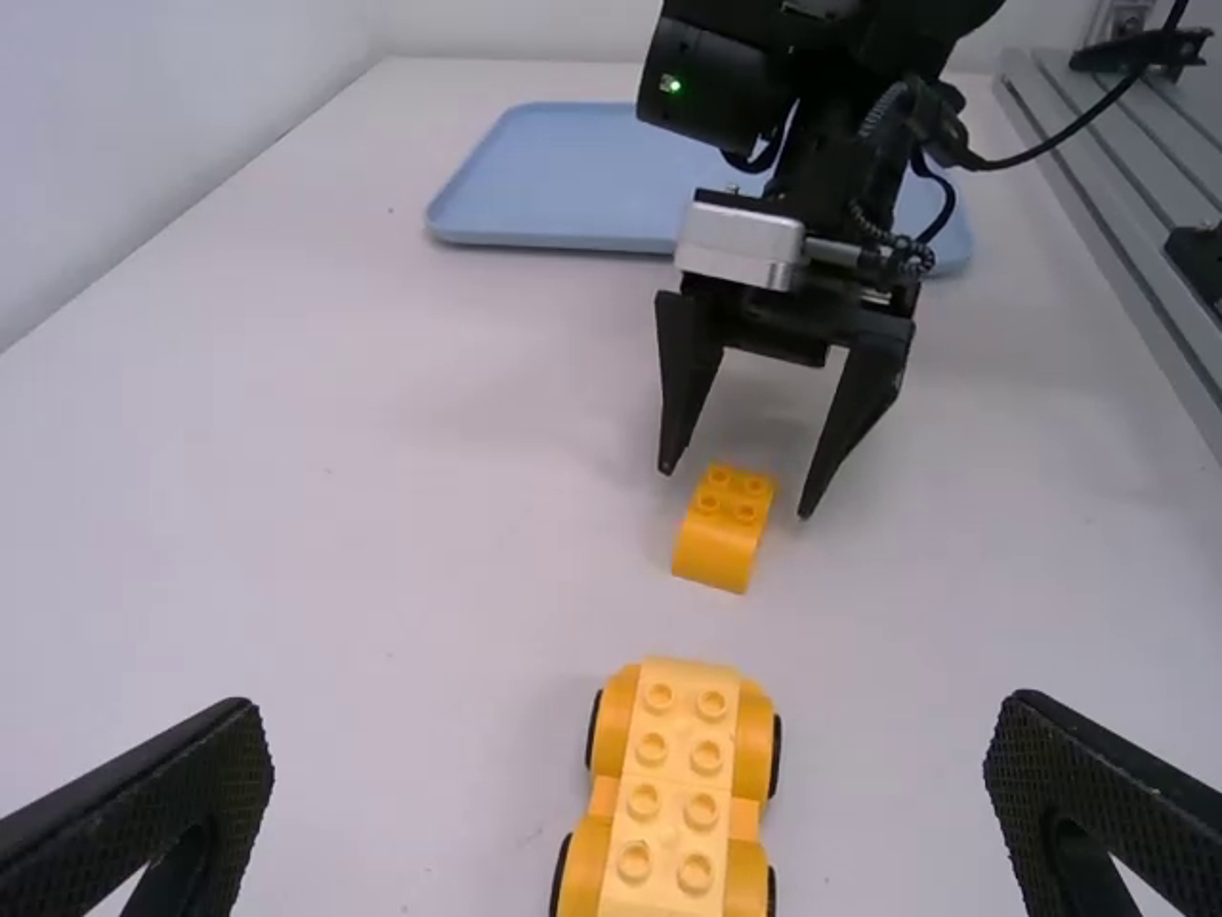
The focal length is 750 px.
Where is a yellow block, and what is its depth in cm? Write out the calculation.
Pixel: (728, 514)
Edges: (706, 582), (739, 473)
Size in the image = √((739 − 706)² + (582 − 473)²) = 114 px
Physical size ≈ 4.9 cm
Depth = focal length × physical size ÷ size in the image = 750 × 4.9 ÷ 114 = 32.2 cm
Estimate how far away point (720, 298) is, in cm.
32.3
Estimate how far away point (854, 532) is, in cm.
32.8
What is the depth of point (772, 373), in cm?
41.2
